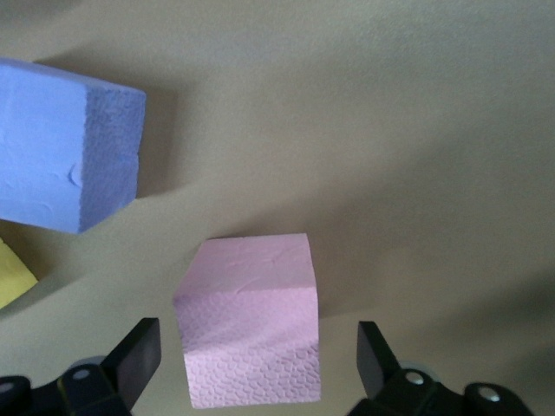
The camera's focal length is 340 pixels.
Question: An arm moving in from the image's left side grabs the first object it reaches horizontally. Which is it, the purple block near (245,299) or the yellow block near (16,277)?
Answer: the yellow block

Question: Suppose the picture is rotated 270 degrees counterclockwise. Is the yellow block near (16,277) then in the top or bottom half?
Answer: top

